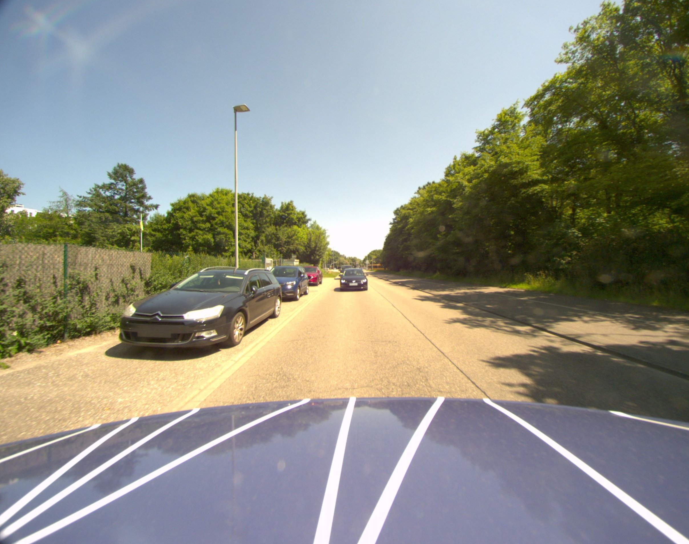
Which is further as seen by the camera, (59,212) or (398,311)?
(59,212)

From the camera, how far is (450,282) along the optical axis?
2261 centimetres

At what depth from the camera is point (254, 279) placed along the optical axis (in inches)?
267

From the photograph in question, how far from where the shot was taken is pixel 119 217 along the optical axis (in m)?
45.4

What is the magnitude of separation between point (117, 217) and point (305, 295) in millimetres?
48975

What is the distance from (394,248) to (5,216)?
3168 inches

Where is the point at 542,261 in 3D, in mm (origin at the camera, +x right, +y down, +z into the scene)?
(12614, -658, 16132)

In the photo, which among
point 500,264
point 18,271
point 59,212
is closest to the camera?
point 18,271

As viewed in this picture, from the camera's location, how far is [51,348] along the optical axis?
481 centimetres

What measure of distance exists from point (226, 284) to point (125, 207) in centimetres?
5374

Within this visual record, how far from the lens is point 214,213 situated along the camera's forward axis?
3642cm

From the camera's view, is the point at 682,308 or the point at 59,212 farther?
the point at 59,212

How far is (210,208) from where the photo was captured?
37546 millimetres

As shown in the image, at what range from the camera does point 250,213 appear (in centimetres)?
4190

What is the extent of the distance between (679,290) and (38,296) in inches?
680

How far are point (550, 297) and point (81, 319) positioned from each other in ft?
50.3

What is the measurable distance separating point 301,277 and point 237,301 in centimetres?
690

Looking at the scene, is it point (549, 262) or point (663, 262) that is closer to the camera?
point (663, 262)

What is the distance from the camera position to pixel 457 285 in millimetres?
19078

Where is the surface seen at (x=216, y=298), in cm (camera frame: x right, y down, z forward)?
(-264, 55, 548)

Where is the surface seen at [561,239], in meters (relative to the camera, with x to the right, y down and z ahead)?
(14.29, -2.16, 16.60)

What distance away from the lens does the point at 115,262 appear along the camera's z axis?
5930 mm

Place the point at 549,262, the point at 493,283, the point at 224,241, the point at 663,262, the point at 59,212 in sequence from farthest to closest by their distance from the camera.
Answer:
the point at 59,212
the point at 224,241
the point at 493,283
the point at 549,262
the point at 663,262
